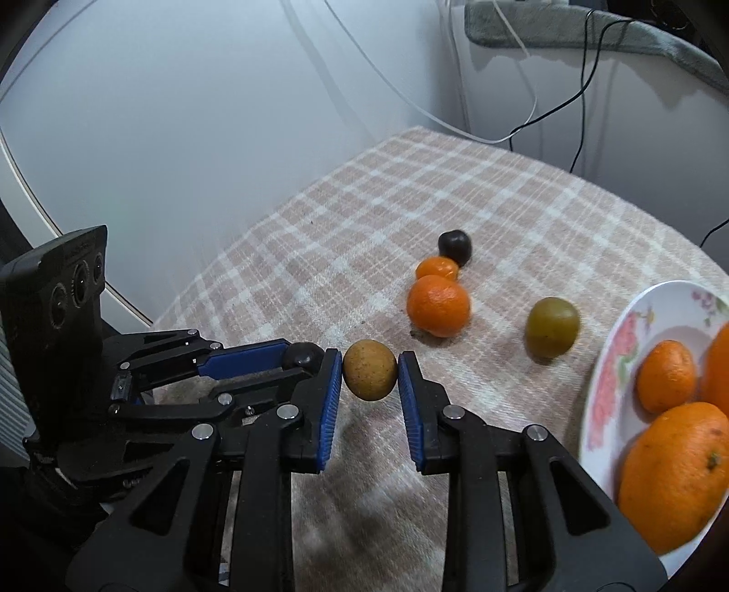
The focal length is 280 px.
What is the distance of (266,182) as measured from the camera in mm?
312

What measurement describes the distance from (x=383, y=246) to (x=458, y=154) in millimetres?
165

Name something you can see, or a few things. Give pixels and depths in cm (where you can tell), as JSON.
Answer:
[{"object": "flowered plate", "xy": [610, 364]}, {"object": "small tan fruit", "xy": [369, 369], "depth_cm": 11.6}]

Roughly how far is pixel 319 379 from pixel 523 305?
0.132 meters

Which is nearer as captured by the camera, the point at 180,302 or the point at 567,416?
the point at 567,416

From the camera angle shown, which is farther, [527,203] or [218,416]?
[527,203]

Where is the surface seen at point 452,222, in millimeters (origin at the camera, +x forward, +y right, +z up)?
(222, 71, 55)

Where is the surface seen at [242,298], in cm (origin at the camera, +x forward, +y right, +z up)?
(23.4, -11.2, -0.9)

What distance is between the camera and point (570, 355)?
12.7 centimetres

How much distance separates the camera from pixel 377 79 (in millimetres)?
315

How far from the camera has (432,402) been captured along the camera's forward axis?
85 mm

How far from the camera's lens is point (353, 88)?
305mm

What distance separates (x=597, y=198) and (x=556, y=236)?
0.081m

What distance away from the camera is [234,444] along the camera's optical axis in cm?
6.5

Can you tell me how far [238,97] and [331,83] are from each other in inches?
4.75

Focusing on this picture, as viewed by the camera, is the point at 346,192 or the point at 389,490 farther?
the point at 346,192

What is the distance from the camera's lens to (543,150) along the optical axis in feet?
1.172

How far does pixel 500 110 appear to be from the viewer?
1.213 ft
